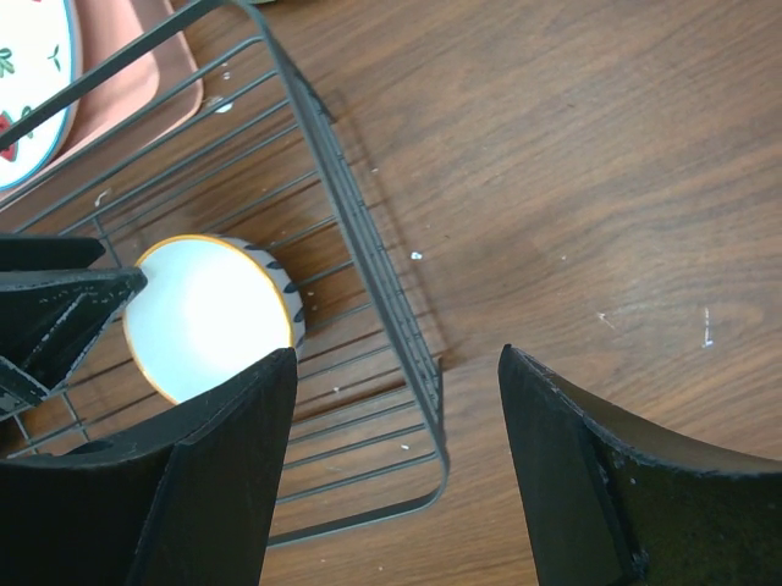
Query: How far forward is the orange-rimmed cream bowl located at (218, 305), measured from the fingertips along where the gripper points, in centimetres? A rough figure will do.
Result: 9
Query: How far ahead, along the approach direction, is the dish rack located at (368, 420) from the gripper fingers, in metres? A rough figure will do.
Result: 0.08
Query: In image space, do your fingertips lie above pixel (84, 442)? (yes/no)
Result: yes
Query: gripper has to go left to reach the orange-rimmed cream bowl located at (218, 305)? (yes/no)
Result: yes
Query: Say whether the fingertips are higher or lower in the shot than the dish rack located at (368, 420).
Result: higher
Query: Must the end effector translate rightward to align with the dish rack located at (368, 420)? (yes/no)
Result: no
